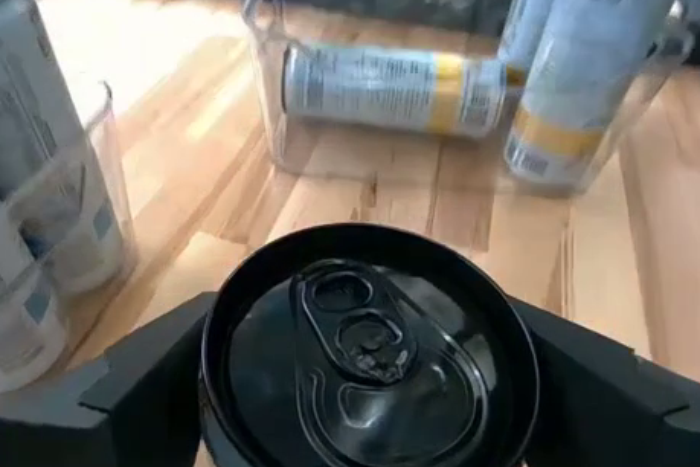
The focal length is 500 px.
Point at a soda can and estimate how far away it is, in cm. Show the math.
Location: (421, 90)
Edges: (388, 126), (397, 49)
Apparent size = sqrt((397 - 388)^2 + (126 - 49)^2) = 78 px
True size: about 5.1 cm
Depth = focal length * true size / apparent size = 500 * 5.1 / 78 = 32.7 cm
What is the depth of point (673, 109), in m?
0.413
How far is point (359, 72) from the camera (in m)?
0.325
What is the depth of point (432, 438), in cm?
7.4
